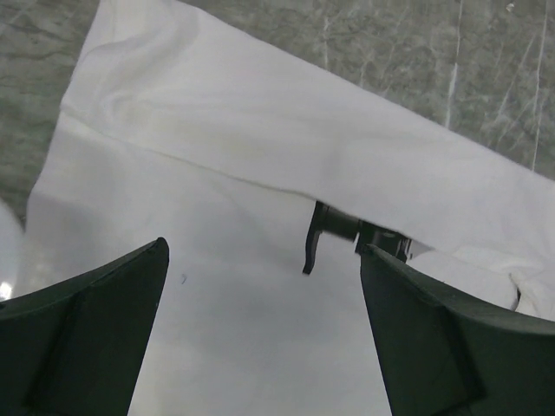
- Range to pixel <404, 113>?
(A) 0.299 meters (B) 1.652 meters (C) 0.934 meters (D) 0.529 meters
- (A)
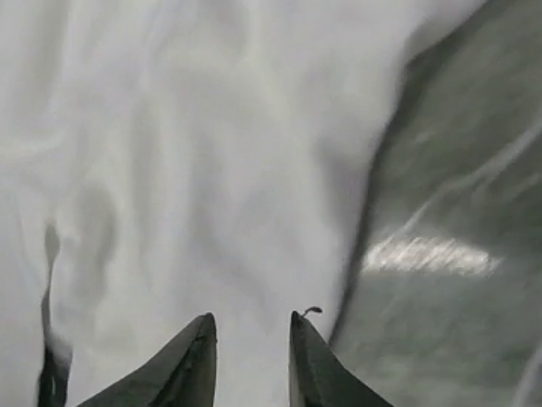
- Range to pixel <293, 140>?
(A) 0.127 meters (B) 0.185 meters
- (B)
